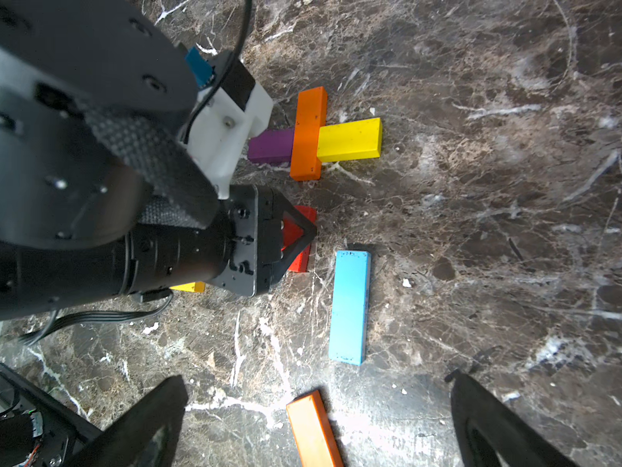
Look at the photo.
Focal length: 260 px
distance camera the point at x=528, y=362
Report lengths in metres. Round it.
I'd estimate 0.17 m.
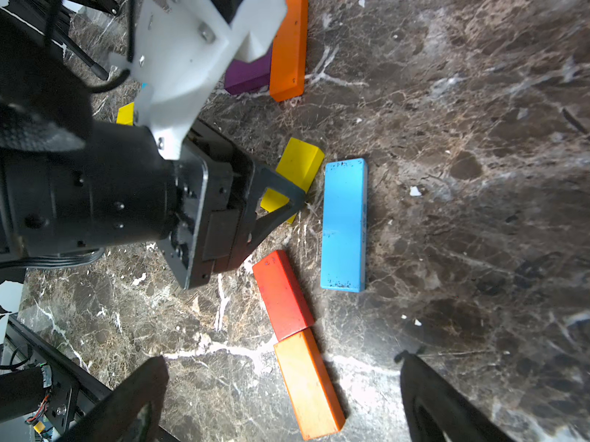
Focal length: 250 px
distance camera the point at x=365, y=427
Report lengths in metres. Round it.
I'd estimate 0.16 m.
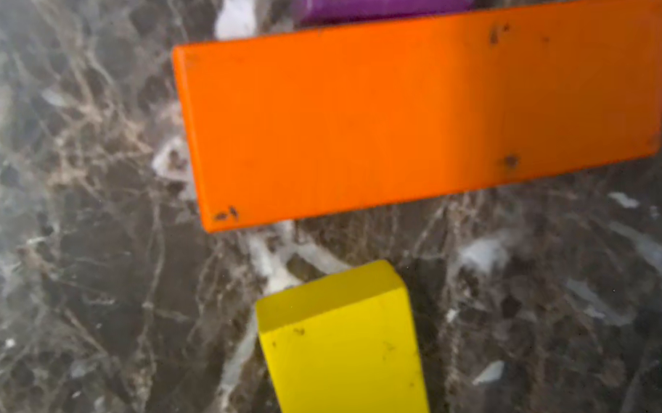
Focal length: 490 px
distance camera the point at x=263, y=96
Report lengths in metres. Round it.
I'd estimate 0.08 m.
